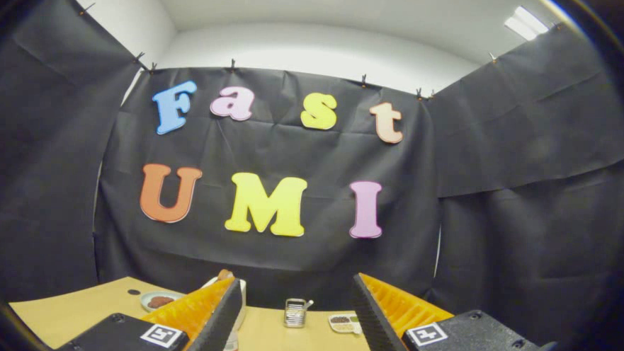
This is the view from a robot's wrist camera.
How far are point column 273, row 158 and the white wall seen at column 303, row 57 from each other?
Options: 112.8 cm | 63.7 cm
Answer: 112.8 cm
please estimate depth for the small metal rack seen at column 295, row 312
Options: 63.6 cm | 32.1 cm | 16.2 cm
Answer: 63.6 cm
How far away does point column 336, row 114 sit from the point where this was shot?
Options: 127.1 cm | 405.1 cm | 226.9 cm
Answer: 127.1 cm
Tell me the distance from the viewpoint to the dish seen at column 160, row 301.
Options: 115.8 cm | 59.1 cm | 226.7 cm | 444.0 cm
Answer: 59.1 cm
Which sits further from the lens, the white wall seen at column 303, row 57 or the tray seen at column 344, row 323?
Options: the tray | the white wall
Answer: the white wall
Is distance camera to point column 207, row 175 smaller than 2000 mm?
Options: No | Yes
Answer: Yes
